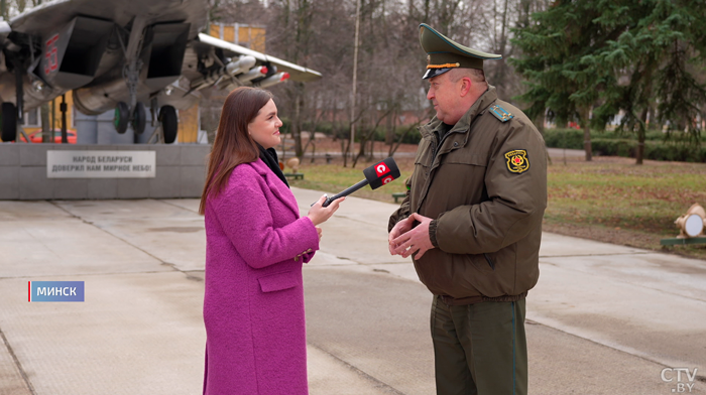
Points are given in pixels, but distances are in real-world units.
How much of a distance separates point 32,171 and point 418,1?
1119 inches

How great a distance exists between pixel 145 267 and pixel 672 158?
3606 centimetres

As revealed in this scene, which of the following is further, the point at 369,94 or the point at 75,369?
the point at 369,94

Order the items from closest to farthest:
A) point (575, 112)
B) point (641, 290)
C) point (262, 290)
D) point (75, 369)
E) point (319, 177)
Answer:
1. point (262, 290)
2. point (75, 369)
3. point (641, 290)
4. point (575, 112)
5. point (319, 177)

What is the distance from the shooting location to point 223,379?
2.68m

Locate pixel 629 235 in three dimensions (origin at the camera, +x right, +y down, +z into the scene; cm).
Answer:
(457, 62, 1188)

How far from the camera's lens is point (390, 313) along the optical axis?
6531 millimetres

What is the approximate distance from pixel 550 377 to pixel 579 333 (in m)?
1.24

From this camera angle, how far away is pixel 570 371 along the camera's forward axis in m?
4.93

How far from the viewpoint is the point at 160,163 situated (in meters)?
17.4

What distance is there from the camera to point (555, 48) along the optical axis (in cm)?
1219

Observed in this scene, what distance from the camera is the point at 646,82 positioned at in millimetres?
12766

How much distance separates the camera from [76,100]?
19.9 metres

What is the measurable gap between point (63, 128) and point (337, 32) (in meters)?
21.0

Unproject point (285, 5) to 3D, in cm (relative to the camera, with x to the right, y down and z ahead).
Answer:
(-337, -966, 3622)

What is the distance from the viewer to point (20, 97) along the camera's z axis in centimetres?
1706

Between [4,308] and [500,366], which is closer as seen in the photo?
[500,366]

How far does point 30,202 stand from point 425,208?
48.4 feet

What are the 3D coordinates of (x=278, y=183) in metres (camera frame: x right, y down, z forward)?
(-0.28, -0.05, 2.72)

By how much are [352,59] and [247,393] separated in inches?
1417

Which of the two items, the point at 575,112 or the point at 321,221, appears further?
the point at 575,112

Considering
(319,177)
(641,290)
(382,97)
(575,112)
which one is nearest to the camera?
(641,290)

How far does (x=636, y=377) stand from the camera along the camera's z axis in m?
4.82
